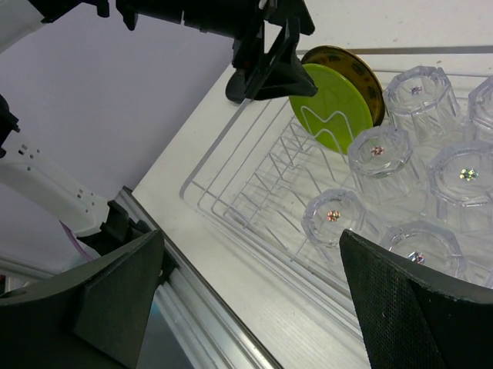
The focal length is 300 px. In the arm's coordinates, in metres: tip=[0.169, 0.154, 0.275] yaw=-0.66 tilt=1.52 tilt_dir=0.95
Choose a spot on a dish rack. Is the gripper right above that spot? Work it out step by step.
Dish rack: pixel (254, 182)
Where the gripper would land: (391, 323)
Error right in the picture ≈ -0.177 m
Error up in the picture ≈ 0.268 m
Picture right, in the arm's axes = (cos(yaw), sin(yaw)) = (cos(-0.66), sin(-0.66)) = (0.790, -0.613)
Picture up, in the arm's axes = (-sin(yaw), cos(yaw)) = (0.613, 0.790)
Move = error right × picture right + error up × picture up = -0.177 × (0.790, -0.613) + 0.268 × (0.613, 0.790) = (0.024, 0.320) m
Goal = tip + move = (0.169, 0.154) + (0.024, 0.320) = (0.193, 0.474) m
Length of the move = √(0.024² + 0.320²) = 0.321 m
Lined up (within 0.02 m)? 0.321 ≥ 0.02, so no
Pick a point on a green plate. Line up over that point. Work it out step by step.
Green plate: pixel (337, 101)
Where the gripper would land: (391, 323)
Error right in the picture ≈ 0.022 m (measured in the arm's xy plane; from this camera angle, the point appears left of the landing spot)
Error up in the picture ≈ 0.255 m
Picture right, in the arm's axes = (cos(yaw), sin(yaw)) = (cos(-0.66), sin(-0.66)) = (0.790, -0.613)
Picture up, in the arm's axes = (-sin(yaw), cos(yaw)) = (0.613, 0.790)
Move = error right × picture right + error up × picture up = 0.022 × (0.790, -0.613) + 0.255 × (0.613, 0.790) = (0.174, 0.188) m
Goal = tip + move = (0.169, 0.154) + (0.174, 0.188) = (0.343, 0.342) m
Length of the move = √(0.174² + 0.188²) = 0.256 m
Lined up already (within 0.02 m)? 0.256 ≥ 0.02, so no
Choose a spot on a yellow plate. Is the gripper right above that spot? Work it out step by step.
Yellow plate: pixel (331, 57)
Where the gripper would land: (391, 323)
Error right in the picture ≈ 0.037 m (measured in the arm's xy plane; from this camera angle, the point appears left of the landing spot)
Error up in the picture ≈ 0.302 m
Picture right, in the arm's axes = (cos(yaw), sin(yaw)) = (cos(-0.66), sin(-0.66)) = (0.790, -0.613)
Picture up, in the arm's axes = (-sin(yaw), cos(yaw)) = (0.613, 0.790)
Move = error right × picture right + error up × picture up = 0.037 × (0.790, -0.613) + 0.302 × (0.613, 0.790) = (0.214, 0.216) m
Goal = tip + move = (0.169, 0.154) + (0.214, 0.216) = (0.383, 0.370) m
Length of the move = √(0.214² + 0.216²) = 0.304 m
Lined up (within 0.02 m)? 0.304 ≥ 0.02, so no
